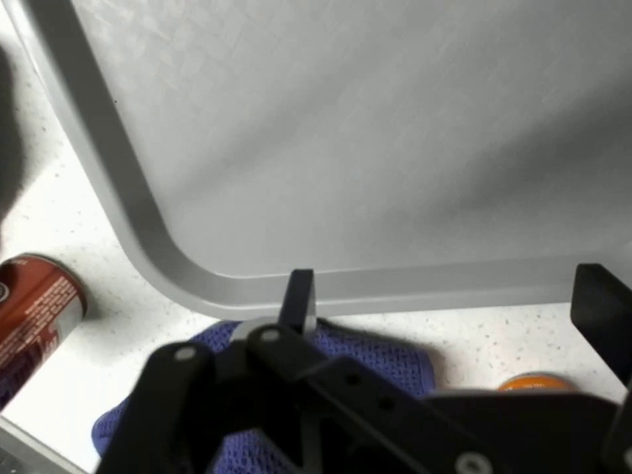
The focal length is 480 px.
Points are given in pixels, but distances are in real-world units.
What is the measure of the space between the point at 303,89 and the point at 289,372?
0.154 metres

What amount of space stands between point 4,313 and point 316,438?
0.236 meters

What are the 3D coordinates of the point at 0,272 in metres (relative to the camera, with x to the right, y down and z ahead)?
(-0.178, 0.020, 0.288)

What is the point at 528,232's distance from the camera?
0.778ft

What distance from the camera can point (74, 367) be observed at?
0.358m

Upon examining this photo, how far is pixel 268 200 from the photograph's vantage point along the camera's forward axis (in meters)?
0.255

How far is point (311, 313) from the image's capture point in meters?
0.136

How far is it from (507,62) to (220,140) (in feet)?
0.453

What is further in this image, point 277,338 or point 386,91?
point 386,91

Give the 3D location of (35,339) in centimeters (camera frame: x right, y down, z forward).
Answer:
(-15.2, 5.6, 27.5)

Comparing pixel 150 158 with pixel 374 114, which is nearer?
pixel 374 114

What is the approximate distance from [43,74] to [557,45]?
222mm

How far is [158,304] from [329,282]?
0.380 feet

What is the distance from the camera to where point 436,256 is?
0.255 meters

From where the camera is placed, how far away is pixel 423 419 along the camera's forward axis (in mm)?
78

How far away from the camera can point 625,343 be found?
4.81 inches

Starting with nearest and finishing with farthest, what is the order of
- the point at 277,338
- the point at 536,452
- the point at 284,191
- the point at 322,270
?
the point at 536,452 → the point at 277,338 → the point at 284,191 → the point at 322,270

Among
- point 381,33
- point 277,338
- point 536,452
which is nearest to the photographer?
point 536,452

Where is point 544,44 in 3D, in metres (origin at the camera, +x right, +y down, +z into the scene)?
(0.094, -0.080, 0.191)

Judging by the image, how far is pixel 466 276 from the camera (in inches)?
9.87

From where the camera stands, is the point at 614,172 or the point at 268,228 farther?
the point at 268,228

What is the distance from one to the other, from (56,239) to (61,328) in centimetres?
5.2

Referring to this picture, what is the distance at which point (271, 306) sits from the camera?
0.276 metres
